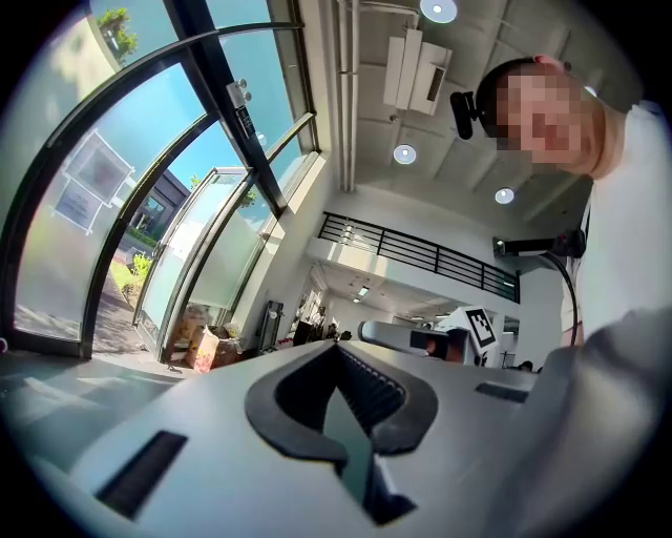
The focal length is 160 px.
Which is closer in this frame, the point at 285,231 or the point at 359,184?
the point at 285,231

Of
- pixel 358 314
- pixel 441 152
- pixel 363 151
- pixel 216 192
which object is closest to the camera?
pixel 216 192

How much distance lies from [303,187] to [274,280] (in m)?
1.848

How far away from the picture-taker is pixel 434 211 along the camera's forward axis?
405.4 cm

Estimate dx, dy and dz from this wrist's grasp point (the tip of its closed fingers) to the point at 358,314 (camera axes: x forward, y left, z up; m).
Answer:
(6.030, -0.925, -1.765)

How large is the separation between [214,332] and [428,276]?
422.7cm

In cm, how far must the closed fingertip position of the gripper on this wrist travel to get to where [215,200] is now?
218.1

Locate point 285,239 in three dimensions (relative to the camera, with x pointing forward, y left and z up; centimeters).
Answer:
(261.8, 85.2, 51.2)

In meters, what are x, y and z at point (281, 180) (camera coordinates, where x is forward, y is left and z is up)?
(2.760, 1.027, 1.720)

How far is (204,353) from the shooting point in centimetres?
126.3

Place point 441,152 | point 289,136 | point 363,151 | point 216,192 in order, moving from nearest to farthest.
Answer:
point 216,192, point 289,136, point 441,152, point 363,151

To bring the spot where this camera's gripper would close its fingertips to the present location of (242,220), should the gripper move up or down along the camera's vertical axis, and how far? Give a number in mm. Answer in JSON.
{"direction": "up", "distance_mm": 713}

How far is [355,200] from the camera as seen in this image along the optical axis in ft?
13.957

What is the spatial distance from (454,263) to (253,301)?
4678mm

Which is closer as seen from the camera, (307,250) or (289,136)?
(289,136)

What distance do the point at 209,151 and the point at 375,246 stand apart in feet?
12.030

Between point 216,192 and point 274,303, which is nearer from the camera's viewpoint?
point 216,192

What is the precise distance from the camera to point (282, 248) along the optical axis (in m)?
2.639

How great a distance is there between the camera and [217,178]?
164.4 cm

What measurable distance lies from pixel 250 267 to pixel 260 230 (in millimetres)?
630

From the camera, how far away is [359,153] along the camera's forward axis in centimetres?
382.9

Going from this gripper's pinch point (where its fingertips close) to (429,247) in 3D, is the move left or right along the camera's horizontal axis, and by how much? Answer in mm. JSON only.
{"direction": "right", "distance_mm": 2488}

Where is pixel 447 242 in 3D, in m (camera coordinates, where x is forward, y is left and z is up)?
(3.794, -3.083, 0.735)

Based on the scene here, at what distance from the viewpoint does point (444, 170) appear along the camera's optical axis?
3.501 metres

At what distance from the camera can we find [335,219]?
411.7 centimetres

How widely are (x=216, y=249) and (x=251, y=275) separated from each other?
2.529 feet

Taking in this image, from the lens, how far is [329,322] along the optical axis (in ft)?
19.910
